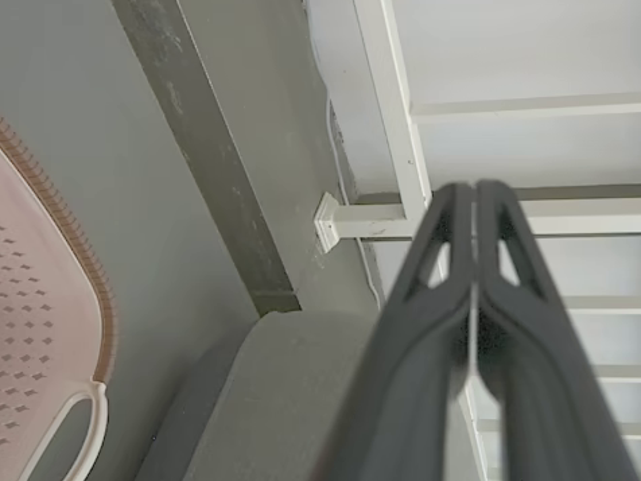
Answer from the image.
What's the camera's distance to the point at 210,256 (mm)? Depth: 937 mm.
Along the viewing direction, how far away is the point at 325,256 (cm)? 111.9 cm or so.
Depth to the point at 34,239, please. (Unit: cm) Its depth is about 50.9 cm.
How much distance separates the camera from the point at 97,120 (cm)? Its depth is about 73.1 cm.
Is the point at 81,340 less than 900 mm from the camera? Yep.
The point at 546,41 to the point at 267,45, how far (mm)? Somewhere around 392 mm.
